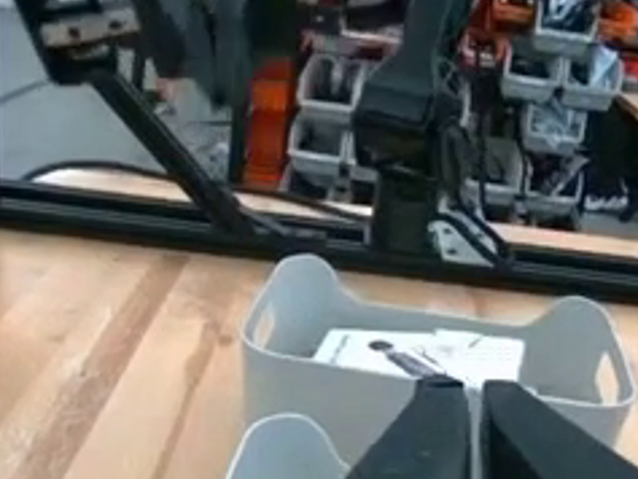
[request] Does the gap between the lens and the point at (566, 181) exceed 200 in?
[reply] Nope.
[request] Does the gap between the lens and the point at (604, 17) exceed 40 in?
[reply] Yep.
[request] Does the gap between the lens and the point at (405, 162) exceed 60 in?
[reply] Nope.
[request] Does the gap between the lens and the point at (437, 108) exceed 40 in?
[reply] Nope.
[request] Does the gap between the lens and the point at (445, 243) exceed 70 in?
[reply] Nope.
[request] Does the gap between the lens and the point at (480, 52) exceed 200 in?
[reply] Nope.
